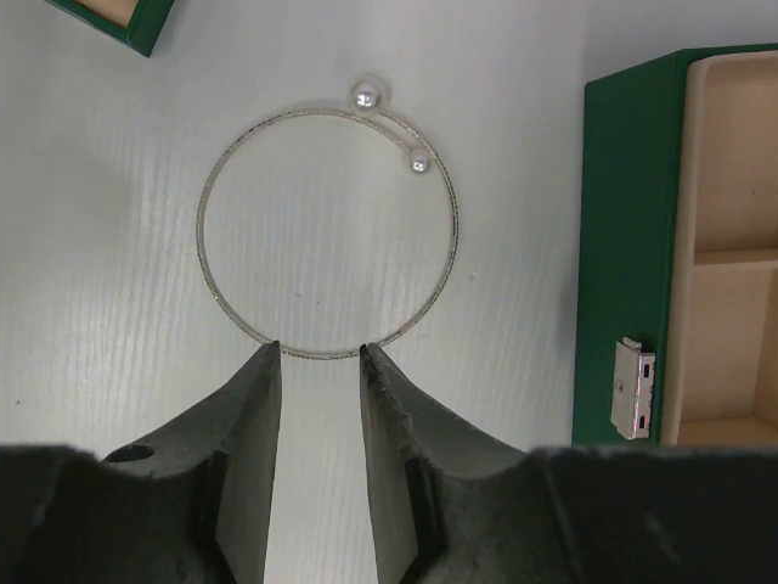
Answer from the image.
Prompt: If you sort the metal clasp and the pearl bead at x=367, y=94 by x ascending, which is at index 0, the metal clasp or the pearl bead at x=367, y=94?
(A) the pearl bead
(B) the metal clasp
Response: (A)

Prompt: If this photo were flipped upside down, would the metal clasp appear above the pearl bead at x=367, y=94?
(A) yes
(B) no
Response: (A)

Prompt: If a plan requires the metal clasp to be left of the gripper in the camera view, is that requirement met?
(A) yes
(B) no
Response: (B)

